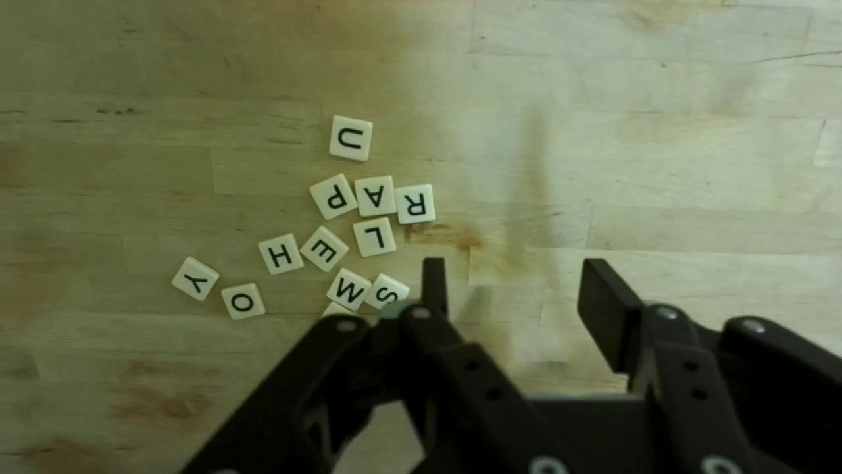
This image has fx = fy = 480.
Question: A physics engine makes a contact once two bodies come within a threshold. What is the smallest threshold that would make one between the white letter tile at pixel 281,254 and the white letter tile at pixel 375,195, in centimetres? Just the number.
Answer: 3.8

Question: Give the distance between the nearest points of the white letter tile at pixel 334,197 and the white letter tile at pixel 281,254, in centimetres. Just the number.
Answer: 2.0

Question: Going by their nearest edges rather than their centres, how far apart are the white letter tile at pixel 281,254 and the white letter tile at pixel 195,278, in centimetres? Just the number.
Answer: 2.7

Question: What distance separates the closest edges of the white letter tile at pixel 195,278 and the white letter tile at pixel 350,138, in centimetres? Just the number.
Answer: 9.1

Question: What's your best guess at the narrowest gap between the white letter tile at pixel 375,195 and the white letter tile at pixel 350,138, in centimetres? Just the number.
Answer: 1.0

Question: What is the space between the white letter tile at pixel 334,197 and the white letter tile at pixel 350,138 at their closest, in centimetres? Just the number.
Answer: 0.9

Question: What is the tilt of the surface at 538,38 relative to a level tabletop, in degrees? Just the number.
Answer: 0

